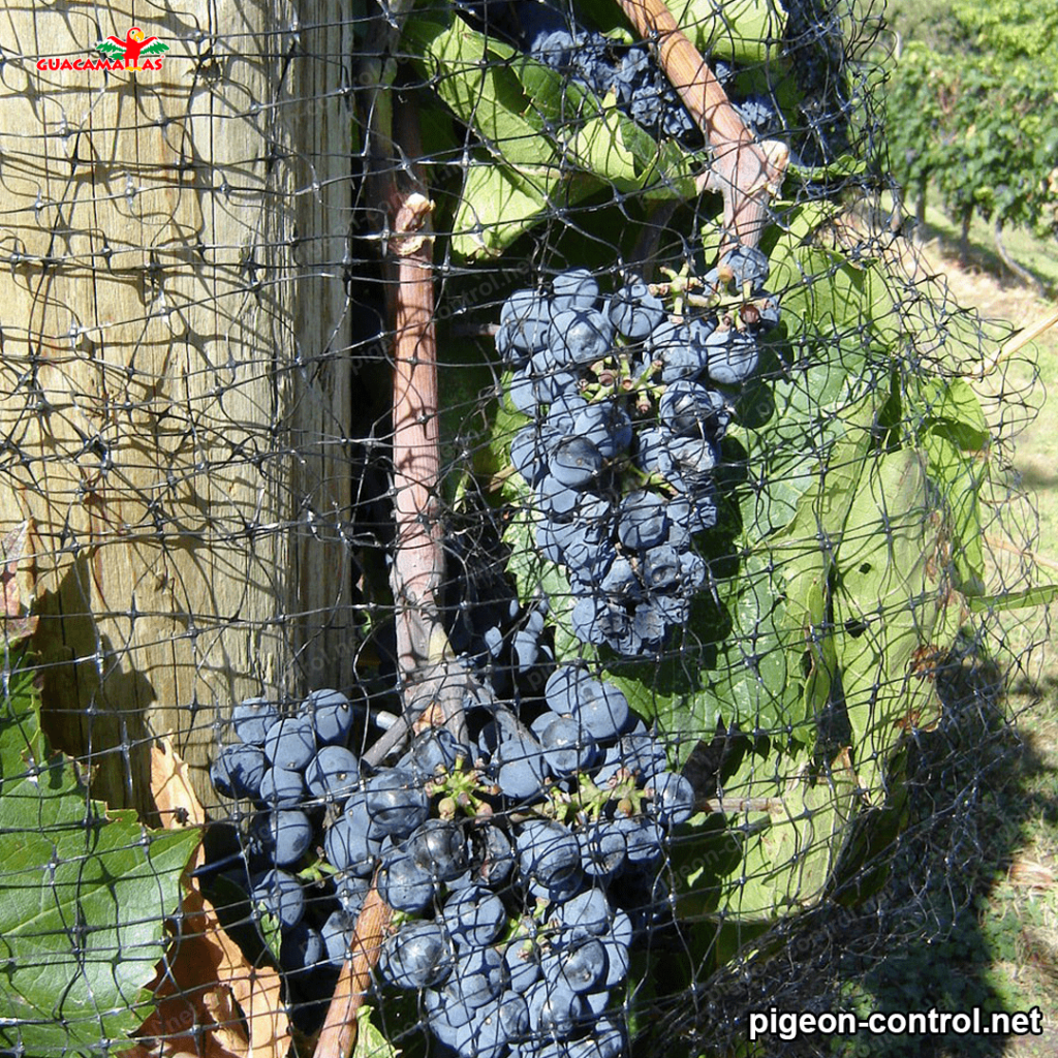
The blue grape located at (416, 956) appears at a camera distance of three hundred ninety-six millimetres.
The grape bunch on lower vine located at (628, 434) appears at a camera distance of four hundred five millimetres.
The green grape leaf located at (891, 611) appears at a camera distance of four hundred forty-seven millimetres.
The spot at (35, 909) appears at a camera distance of three hundred eighty-five millimetres.
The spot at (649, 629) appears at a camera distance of four hundred thirteen millimetres.
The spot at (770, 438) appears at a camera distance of four hundred forty-six millimetres.
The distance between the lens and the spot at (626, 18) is four hundred thirty-four millimetres.
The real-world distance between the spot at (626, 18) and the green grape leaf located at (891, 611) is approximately one hundred seventy-four millimetres.
